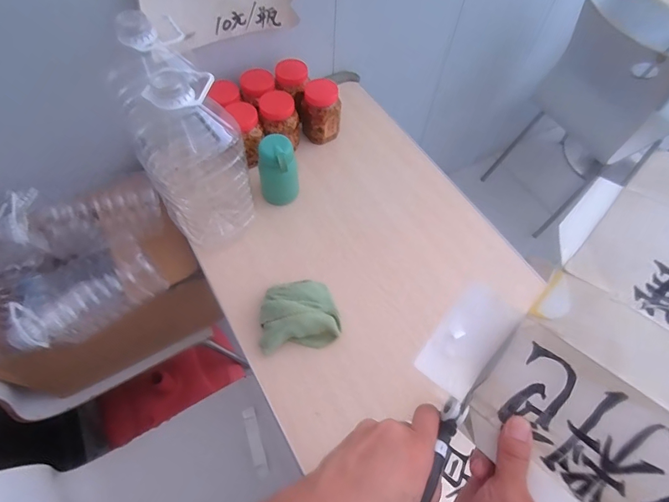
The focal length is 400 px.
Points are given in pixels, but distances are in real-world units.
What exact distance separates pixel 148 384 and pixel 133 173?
2.147 feet

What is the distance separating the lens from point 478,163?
179.4 centimetres

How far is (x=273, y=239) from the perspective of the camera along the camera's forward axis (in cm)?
78.4

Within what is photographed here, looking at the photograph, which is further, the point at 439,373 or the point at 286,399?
the point at 286,399

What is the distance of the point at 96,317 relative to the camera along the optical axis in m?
0.76

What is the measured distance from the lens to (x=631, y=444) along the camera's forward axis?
27.6 centimetres

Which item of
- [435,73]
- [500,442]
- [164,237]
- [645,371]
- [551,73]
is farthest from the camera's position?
[551,73]

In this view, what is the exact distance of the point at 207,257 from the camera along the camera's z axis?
75.4cm

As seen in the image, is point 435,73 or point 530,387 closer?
point 530,387

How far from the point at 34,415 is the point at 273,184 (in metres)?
0.76

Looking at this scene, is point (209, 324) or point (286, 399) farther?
point (209, 324)

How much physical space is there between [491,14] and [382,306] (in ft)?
3.54

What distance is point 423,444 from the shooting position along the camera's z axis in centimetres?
29.2

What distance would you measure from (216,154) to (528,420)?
1.699 feet

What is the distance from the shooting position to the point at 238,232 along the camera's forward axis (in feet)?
2.53

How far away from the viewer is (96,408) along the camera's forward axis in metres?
1.09

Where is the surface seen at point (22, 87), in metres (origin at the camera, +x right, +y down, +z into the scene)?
(-0.600, -0.315, 0.778)

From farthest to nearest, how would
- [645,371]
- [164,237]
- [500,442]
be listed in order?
[164,237], [500,442], [645,371]

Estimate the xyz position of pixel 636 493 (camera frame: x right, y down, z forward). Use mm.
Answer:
(201, 162, 269)

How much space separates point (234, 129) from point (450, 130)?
124.2 centimetres

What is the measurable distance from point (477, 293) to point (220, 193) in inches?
19.77

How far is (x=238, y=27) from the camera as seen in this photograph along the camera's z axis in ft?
2.63

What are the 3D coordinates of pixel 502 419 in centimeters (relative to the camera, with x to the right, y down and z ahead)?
(13.2, 13.3, 31.9)
